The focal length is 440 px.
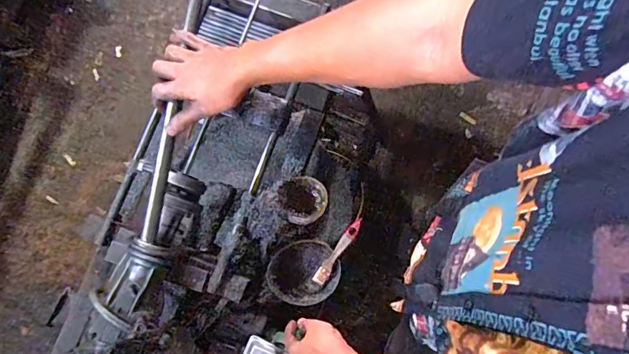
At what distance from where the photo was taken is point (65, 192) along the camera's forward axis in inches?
58.33

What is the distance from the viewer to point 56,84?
61.38 inches

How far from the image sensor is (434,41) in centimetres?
33.8

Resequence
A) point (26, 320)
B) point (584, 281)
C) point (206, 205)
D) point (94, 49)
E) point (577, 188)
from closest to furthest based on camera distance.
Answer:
point (584, 281)
point (577, 188)
point (206, 205)
point (26, 320)
point (94, 49)

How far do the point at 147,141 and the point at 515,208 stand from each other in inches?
22.54

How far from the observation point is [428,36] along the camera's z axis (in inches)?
13.34

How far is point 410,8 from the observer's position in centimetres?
34.5

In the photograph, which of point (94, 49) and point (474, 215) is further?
point (94, 49)

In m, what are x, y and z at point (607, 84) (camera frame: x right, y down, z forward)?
(0.179, -0.056, 0.266)

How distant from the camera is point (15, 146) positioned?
1531 millimetres

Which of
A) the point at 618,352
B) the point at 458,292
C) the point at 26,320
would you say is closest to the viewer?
the point at 618,352

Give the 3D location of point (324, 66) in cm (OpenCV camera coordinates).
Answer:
(1.0, -10.5, 41.6)

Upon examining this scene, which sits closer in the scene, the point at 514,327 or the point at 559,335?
the point at 559,335

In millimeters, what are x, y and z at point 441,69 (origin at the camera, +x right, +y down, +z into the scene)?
(101, -85, 347)

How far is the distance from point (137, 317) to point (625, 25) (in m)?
0.65

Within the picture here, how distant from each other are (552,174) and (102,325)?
0.62 m

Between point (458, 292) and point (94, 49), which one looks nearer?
point (458, 292)

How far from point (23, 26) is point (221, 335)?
52.44 inches

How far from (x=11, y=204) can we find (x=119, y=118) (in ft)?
1.51

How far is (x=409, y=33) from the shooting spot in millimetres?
347

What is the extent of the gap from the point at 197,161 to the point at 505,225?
103.6cm

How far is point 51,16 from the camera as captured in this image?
151.7cm

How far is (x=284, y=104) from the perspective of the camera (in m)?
0.72
